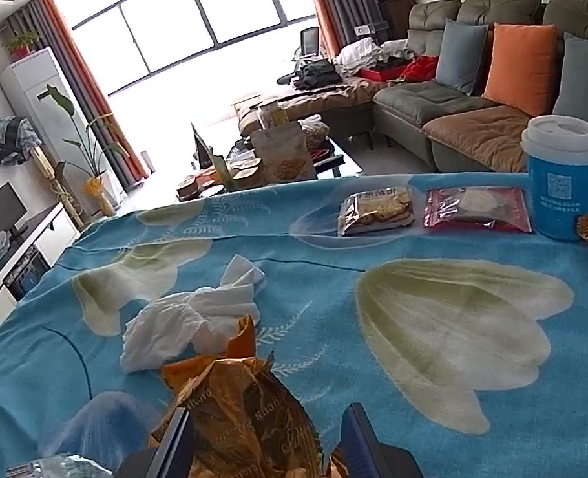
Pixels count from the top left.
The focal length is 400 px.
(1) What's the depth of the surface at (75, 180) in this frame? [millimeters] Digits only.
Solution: 3153
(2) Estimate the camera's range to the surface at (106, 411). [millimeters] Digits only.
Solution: 217
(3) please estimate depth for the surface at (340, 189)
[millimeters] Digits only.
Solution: 360
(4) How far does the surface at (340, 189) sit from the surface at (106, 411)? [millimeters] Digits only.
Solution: 265
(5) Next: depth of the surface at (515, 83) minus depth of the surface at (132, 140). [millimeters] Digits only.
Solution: -2326
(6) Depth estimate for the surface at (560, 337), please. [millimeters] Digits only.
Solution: 169
